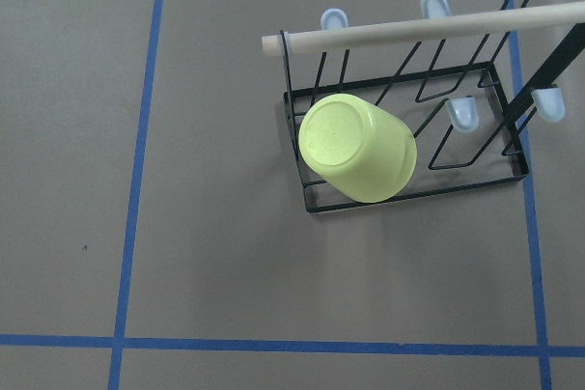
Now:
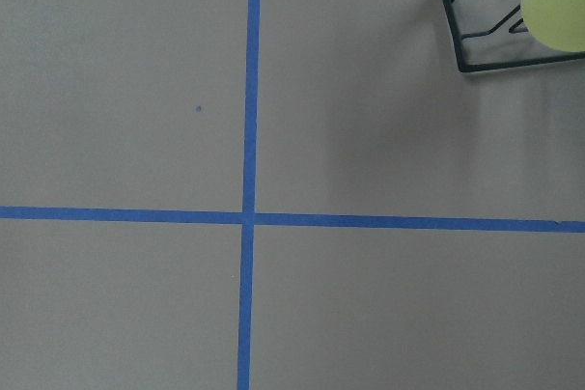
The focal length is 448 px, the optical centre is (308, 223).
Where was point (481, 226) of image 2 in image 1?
[328, 348]
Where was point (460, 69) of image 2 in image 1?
[308, 210]
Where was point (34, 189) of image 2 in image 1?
out of view
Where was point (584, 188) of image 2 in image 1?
[424, 312]
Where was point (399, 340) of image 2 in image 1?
out of view
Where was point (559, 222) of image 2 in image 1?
[402, 344]
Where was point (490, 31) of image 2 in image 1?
hidden
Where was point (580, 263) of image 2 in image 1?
[424, 383]
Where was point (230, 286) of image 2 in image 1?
out of view
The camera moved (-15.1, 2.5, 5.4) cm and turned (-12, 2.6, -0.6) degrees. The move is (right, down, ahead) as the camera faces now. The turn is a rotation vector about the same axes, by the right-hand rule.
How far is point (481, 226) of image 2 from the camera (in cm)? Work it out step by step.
Match in image 1: (328, 348)
Lens distortion: small
Corrected for the turn = (328, 348) rotated by (12, -2.6, 0.6) degrees = (306, 251)
Shift in x = 306 - 481 = -175 px
Pixels from centre = 306 - 308 = -2 px
Depth = (focal length · move right - pixels from centre · move ahead) / shift = (448 · (-15.1) - (-2) · 5.4) / (-175) = (-6764.8 - (-10.8)) / (-175) = -6754 / (-175) = 38.6 cm
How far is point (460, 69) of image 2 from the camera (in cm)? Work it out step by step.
Match in image 1: (308, 210)
Lens distortion: small
Corrected for the turn = (308, 210) rotated by (12, -2.6, 0.6) degrees = (288, 114)
Shift in x = 288 - 460 = -172 px
Pixels from centre = 288 - 308 = -20 px
Depth = (focal length · move right - pixels from centre · move ahead) / shift = (448 · (-15.1) - (-20) · 5.4) / (-172) = (-6764.8 - (-108)) / (-172) = -6656.8 / (-172) = 38.7 cm
